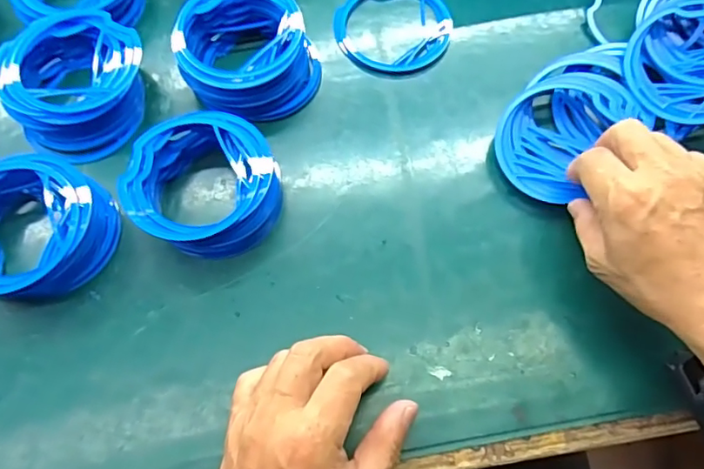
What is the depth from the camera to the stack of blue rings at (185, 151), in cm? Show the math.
Opposite edges: (117, 184), (282, 184)
Real size parallel to the image plane ≈ 11.8 cm
Apparent size = 282 - 117 = 165 px
Focal length ≈ 530 px
Depth = focal length × real size / apparent size = 530 × 11.8 / 165 = 37.9 cm
